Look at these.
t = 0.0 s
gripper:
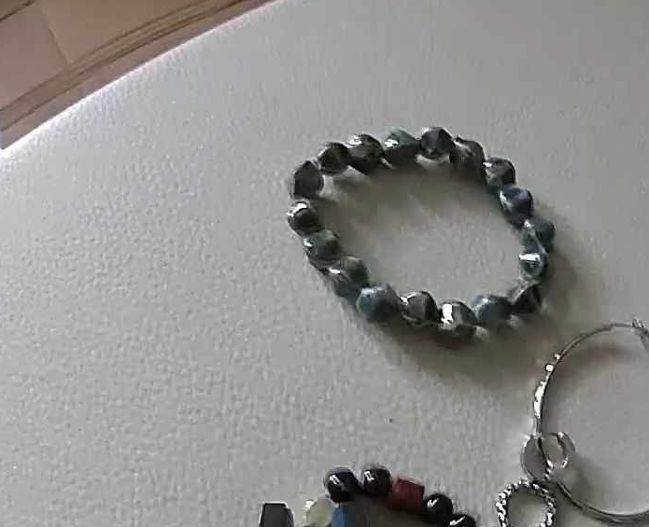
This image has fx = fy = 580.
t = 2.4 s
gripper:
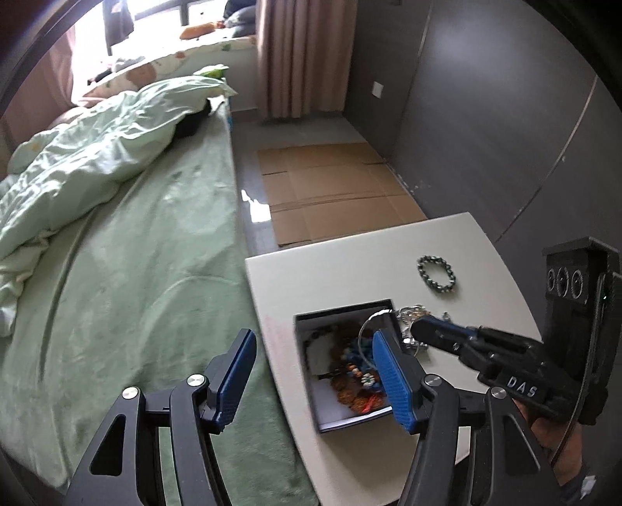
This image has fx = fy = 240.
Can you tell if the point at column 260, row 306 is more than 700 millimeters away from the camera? nope
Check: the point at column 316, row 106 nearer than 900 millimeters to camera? nope
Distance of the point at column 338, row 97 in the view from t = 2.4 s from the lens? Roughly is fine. 1320 millimeters
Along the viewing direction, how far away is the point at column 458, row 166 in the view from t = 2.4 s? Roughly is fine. 738 millimeters
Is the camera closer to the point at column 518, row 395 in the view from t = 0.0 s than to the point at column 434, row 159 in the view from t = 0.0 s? yep
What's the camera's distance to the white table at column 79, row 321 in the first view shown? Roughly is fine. 136 millimeters
